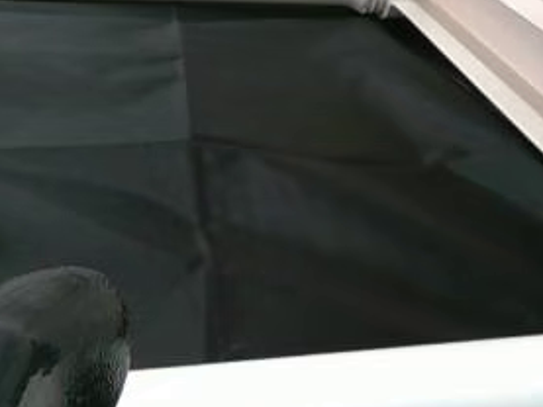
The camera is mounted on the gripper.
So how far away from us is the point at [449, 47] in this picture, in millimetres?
505 mm
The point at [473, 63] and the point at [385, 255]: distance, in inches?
8.8 in
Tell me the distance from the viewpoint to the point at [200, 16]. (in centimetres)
58.1 cm
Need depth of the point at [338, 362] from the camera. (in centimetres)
20.3 cm
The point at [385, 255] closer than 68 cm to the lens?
yes
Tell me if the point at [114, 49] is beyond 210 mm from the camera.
yes
